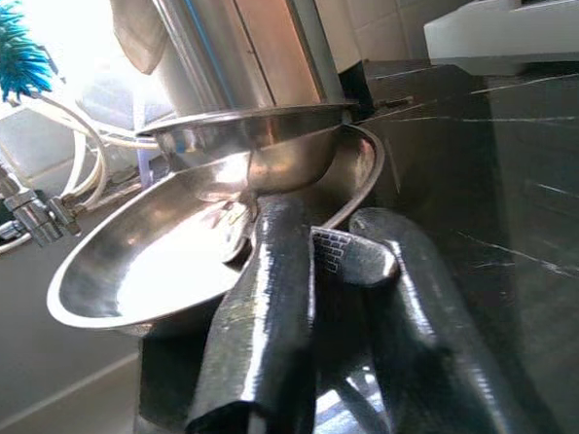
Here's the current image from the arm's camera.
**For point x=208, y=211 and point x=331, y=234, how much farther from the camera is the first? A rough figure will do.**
18cm behind.

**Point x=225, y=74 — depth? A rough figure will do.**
The camera is 28cm from point x=225, y=74.

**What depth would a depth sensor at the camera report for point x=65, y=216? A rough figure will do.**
Point x=65, y=216 sits about 35cm away.

